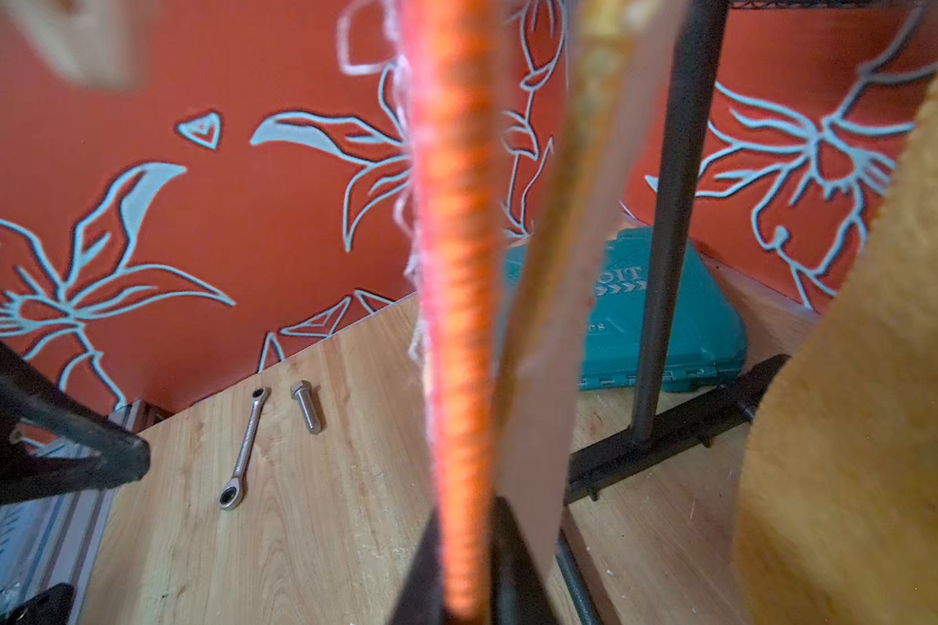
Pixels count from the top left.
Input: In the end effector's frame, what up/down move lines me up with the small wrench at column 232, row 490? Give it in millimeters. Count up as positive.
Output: -230
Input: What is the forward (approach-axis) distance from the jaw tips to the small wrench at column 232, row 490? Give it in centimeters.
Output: 19.2
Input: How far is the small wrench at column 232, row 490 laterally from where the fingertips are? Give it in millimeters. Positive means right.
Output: -236
